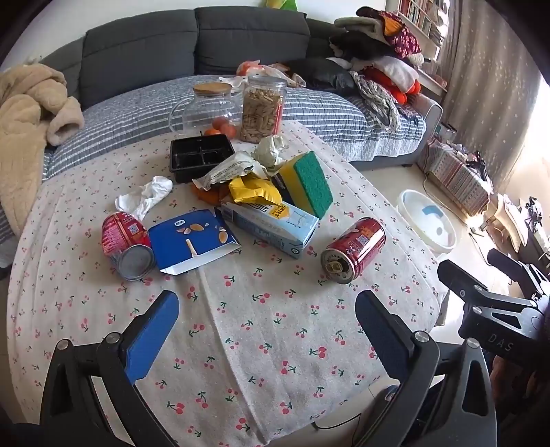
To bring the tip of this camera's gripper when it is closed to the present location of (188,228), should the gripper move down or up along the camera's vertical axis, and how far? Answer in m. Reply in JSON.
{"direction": "up", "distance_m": 0.038}

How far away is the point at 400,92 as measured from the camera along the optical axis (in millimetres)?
786

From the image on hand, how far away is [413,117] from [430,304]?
106.1 cm

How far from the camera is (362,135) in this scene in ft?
2.378

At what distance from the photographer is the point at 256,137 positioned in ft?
1.400

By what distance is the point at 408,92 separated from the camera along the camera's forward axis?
2.552 ft

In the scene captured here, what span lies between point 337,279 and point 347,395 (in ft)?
0.443

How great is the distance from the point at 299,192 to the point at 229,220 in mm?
99

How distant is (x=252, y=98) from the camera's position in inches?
14.16

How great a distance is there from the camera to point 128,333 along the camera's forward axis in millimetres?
64

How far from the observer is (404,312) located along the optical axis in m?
0.219

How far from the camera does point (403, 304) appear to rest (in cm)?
22.6

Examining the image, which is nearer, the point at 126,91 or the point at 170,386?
the point at 170,386

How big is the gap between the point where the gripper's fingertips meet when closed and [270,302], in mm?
94

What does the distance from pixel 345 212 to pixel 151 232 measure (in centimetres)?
28.5

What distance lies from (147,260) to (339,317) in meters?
0.226

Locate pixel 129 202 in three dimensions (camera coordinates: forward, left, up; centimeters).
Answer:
(28.4, 22.4, 4.8)

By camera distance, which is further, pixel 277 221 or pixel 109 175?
pixel 109 175

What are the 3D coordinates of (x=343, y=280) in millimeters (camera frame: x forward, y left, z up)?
(228, -86, -55)

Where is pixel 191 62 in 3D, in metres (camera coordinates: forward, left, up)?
(0.678, 0.351, 0.767)

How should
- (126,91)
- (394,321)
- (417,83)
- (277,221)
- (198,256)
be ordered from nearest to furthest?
(394,321)
(198,256)
(277,221)
(126,91)
(417,83)

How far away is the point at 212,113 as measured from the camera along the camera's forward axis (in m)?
0.375

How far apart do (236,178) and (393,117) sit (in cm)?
82.1

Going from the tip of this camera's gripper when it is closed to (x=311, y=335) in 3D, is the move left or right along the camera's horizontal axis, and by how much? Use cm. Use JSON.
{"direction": "right", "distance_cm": 4.4}

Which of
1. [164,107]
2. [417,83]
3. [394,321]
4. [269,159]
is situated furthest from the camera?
[417,83]

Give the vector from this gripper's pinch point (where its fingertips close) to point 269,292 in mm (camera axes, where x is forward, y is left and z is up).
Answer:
(94, -1, -31)

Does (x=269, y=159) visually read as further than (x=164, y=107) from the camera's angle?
No
